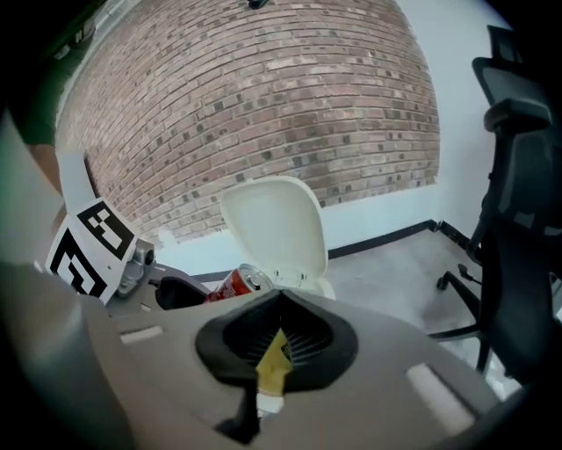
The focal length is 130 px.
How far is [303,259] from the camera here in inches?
10.44

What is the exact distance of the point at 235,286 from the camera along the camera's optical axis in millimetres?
127

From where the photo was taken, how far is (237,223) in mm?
253

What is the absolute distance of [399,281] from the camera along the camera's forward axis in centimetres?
55.5

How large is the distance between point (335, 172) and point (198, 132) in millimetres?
679

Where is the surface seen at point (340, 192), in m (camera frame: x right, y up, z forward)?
(0.301, 0.173, 0.648)

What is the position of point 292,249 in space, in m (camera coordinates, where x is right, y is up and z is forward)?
(0.021, -0.048, 0.262)

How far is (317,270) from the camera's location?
0.260 meters

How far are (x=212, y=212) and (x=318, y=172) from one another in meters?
0.588

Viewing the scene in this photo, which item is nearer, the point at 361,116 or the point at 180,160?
the point at 361,116

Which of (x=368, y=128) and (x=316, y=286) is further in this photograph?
(x=368, y=128)

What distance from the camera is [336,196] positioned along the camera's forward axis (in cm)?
65.8

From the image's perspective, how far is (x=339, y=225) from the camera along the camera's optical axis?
0.722 m

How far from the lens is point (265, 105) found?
447 millimetres

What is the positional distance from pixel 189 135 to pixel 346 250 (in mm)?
1062

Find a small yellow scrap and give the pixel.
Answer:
(274, 359)

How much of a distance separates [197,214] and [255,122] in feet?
1.868

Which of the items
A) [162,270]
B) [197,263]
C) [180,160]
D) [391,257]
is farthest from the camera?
[197,263]
